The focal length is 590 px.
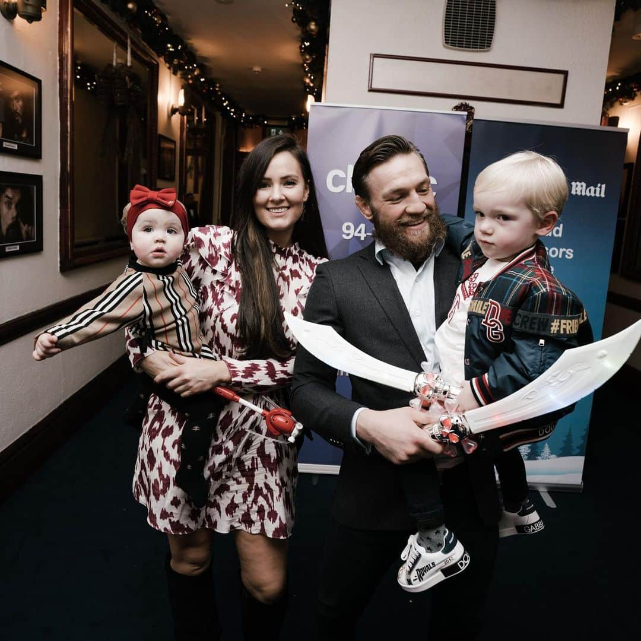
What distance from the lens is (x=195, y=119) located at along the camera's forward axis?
8180mm

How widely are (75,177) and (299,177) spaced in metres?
3.04

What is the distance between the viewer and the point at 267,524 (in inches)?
63.2

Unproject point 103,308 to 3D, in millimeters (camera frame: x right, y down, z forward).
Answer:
(-517, -29, 1413)

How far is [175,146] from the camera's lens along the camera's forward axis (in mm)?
7070

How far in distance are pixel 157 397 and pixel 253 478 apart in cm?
35

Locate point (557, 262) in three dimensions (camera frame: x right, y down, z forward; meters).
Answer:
(1.24, -0.31, 3.10)

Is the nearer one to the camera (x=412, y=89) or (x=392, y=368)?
(x=392, y=368)

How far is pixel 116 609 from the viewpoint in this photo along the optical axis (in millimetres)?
2246

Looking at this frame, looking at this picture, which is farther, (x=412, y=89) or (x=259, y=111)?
(x=259, y=111)

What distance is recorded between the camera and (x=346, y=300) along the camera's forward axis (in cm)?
140

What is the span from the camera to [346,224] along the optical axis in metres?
3.01

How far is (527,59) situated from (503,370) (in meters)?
2.84

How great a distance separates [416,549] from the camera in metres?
1.29

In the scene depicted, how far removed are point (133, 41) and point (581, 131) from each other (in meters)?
3.87

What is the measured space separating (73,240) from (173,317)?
271cm

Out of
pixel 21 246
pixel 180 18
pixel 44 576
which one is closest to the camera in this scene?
pixel 44 576

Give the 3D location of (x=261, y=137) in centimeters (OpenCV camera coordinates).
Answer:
(-124, -386, 1248)

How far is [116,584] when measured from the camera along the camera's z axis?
239 centimetres

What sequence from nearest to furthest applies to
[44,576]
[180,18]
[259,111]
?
[44,576]
[180,18]
[259,111]

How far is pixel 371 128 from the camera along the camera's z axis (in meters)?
2.92

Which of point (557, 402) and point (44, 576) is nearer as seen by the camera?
point (557, 402)

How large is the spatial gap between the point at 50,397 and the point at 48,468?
428 mm
